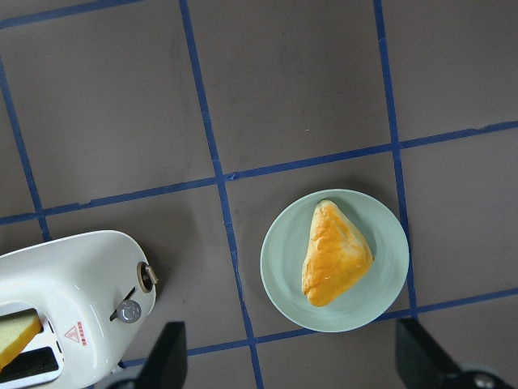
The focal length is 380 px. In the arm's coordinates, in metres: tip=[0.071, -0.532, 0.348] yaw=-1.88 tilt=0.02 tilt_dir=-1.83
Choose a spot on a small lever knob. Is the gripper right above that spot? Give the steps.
Small lever knob: at (129, 311)
Going straight down, the gripper lands at: (264, 208)
Offset right in the image: about -0.143 m
Offset up in the image: about -0.082 m
Image right, in the arm's axes = (cos(yaw), sin(yaw)) = (cos(-1.88), sin(-1.88)) = (-0.304, -0.953)
Image up, in the arm's axes = (-sin(yaw), cos(yaw)) = (0.953, -0.304)
Move = offset right * image right + offset up * image up = -0.143 * (-0.304, -0.953) + (-0.082) * (0.953, -0.304) = (-0.035, 0.161) m
New position = tip + move = (0.071, -0.532) + (-0.035, 0.161) = (0.036, -0.371) m
Distance to move = sqrt((-0.035)^2 + 0.161^2) = 0.165 m
Lined up (within 0.02 m)? 0.165 >= 0.02, so no
